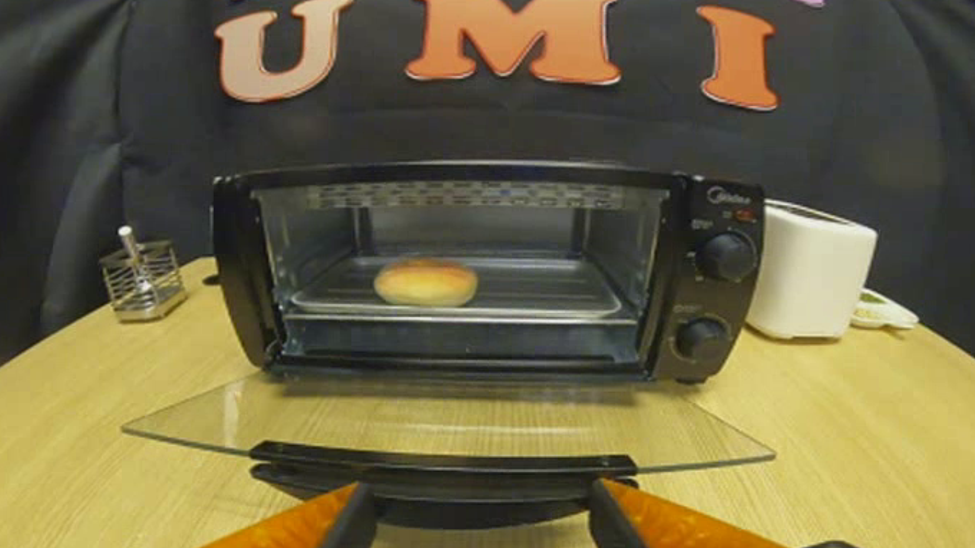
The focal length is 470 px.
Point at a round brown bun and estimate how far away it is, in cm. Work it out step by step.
Location: (430, 287)
Edge pixels: (374, 282), (476, 282)
Span in pixels = 476 - 374 = 102 px
Physical span ≈ 8.2 cm
Distance from the camera = focal length × physical span / span in pixels = 470 × 8.2 / 102 = 37.8 cm
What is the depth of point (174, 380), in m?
0.383
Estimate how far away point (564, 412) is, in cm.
34.0
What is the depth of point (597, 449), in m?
0.298
